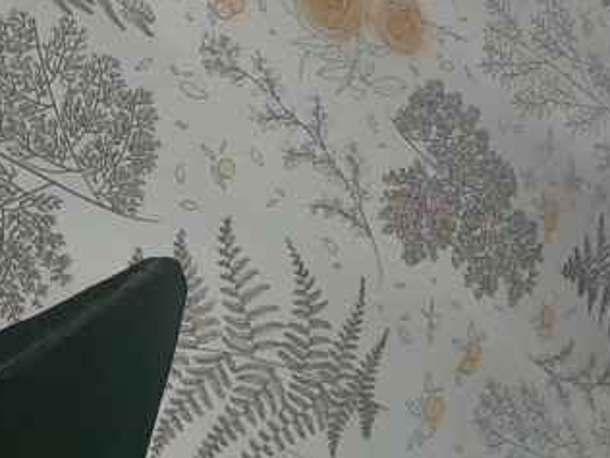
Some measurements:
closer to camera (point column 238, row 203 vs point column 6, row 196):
point column 6, row 196
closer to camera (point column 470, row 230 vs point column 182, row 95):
point column 182, row 95
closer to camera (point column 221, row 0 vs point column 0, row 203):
point column 0, row 203
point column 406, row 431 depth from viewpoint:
35.4 centimeters
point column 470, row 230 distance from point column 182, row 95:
16.3 centimeters
